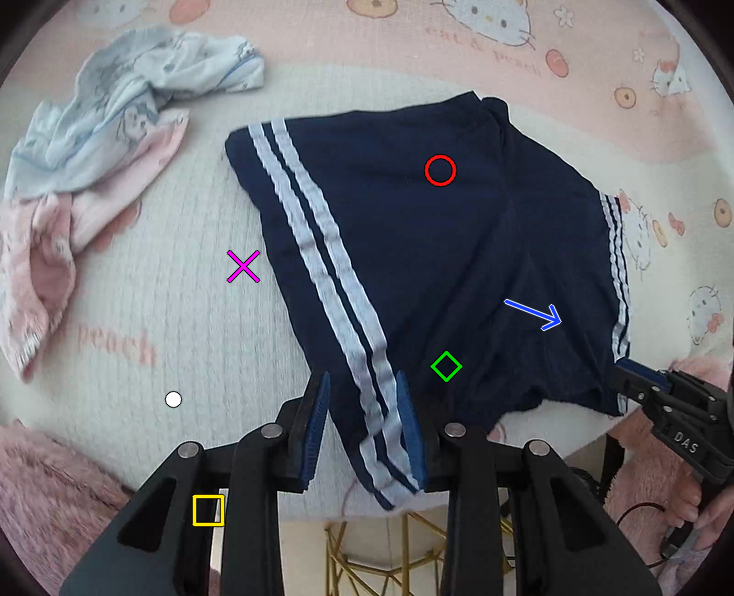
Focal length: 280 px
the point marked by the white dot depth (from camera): 7.0 in
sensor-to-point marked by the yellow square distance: 2.1 in
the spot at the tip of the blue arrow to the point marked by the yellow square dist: 12.5 in
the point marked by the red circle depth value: 9.9 in
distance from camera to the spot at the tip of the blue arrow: 9.8 in
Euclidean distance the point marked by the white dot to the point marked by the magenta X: 4.7 in
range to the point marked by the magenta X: 8.1 in
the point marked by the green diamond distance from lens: 8.4 in
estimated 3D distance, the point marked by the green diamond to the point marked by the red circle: 7.3 in
